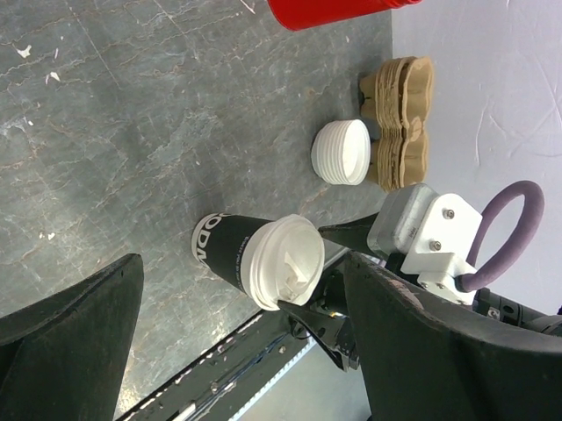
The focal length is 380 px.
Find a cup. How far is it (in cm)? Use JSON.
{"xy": [262, 253], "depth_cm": 33.2}
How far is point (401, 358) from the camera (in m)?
0.093
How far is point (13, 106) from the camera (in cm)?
28.1
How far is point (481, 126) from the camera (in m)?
0.658
